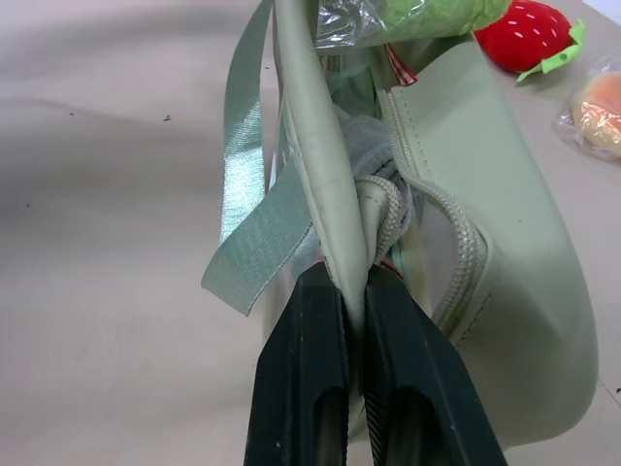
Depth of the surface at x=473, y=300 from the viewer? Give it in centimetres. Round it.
9 cm.

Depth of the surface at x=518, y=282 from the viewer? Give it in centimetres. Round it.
9 cm.

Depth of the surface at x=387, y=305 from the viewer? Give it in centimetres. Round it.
7 cm.

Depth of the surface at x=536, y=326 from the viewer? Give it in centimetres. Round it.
9 cm.

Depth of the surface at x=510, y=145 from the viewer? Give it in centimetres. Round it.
12 cm.

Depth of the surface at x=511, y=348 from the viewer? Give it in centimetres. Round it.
9 cm.

